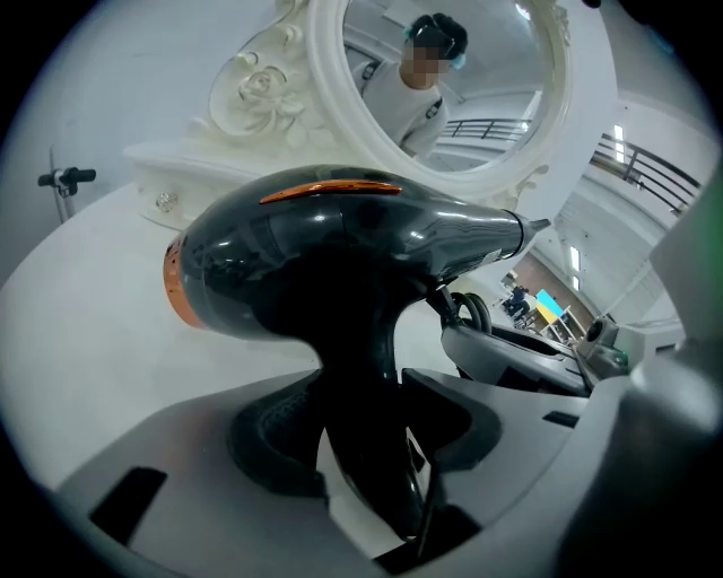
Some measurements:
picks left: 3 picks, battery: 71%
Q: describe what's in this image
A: A gripper's jaws hold a dark hair dryer with orange trim over a white vanity, with a person with a blurred face reflected in its oval mirror.
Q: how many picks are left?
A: There are 3 picks left.
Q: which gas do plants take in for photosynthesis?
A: Carbon dioxide
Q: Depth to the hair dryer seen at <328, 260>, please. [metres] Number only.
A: 0.075
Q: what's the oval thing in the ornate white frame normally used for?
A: Seeing your own reflection
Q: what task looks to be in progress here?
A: Gripping a hair dryer at a vanity
